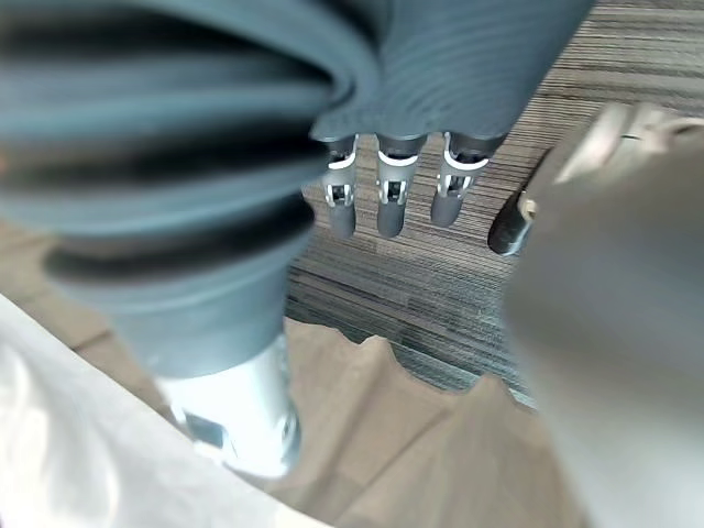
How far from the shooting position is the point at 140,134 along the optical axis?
1.88 inches

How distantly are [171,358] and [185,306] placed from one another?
16mm

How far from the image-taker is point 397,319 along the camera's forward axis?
75.7 cm

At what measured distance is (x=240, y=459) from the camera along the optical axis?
3.56 inches

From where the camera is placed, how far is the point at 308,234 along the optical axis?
7.1 centimetres

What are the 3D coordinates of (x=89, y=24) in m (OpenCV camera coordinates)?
(-0.030, -0.030, 0.039)

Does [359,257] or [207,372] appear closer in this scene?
[207,372]

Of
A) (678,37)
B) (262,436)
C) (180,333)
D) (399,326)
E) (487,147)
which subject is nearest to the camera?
(180,333)

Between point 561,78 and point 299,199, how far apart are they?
1.856 feet

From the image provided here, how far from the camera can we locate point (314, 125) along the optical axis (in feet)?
0.213

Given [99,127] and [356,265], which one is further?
[356,265]

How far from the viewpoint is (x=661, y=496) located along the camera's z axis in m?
0.108

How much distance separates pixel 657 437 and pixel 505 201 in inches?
20.52

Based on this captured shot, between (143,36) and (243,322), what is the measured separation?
0.161ft

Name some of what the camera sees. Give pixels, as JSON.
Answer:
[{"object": "beige bed skirt", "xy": [418, 441]}]

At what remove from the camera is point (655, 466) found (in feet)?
0.367

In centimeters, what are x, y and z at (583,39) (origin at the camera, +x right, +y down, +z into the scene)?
(32.1, -31.8, 43.6)

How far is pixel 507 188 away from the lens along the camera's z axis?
0.561 meters
